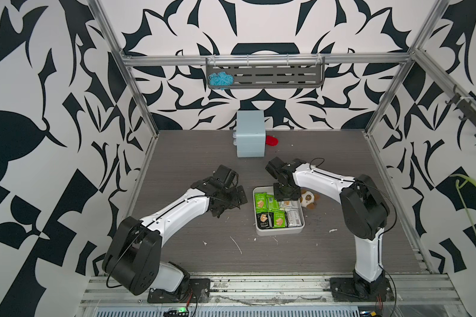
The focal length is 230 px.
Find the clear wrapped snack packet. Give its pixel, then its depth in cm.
(293, 215), 89.0 cm
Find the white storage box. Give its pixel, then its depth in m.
(257, 189), 0.951 m
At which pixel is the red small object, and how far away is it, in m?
(272, 141), 1.170 m
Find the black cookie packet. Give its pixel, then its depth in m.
(265, 221), 0.876 m
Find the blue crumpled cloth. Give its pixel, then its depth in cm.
(221, 78), 92.1 cm
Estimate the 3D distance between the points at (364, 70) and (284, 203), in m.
0.69
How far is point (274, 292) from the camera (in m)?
0.76
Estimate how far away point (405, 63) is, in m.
0.94
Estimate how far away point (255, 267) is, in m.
0.81
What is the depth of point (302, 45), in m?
0.92
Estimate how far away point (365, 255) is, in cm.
59.8
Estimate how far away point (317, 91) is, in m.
1.09
